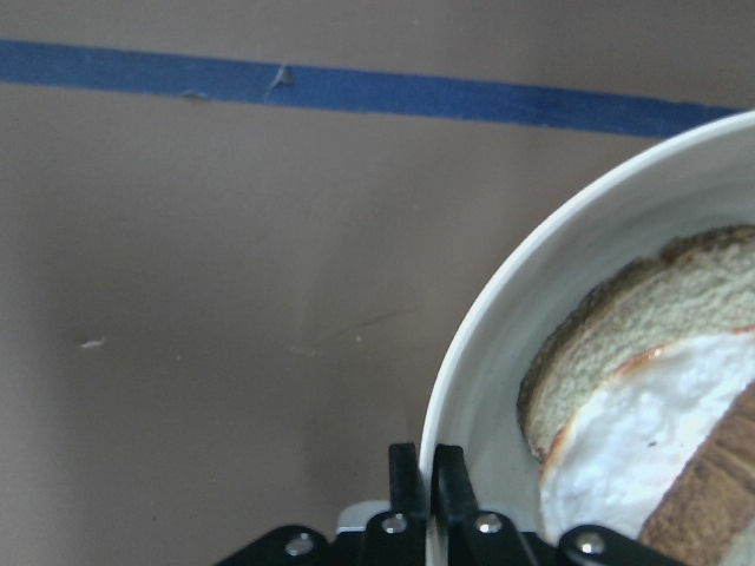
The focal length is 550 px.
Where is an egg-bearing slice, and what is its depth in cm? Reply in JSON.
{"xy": [622, 448], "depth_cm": 14.6}
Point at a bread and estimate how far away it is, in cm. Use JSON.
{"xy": [693, 289], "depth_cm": 14.3}
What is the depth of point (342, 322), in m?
0.16
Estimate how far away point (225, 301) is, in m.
0.15
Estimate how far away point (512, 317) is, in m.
0.15
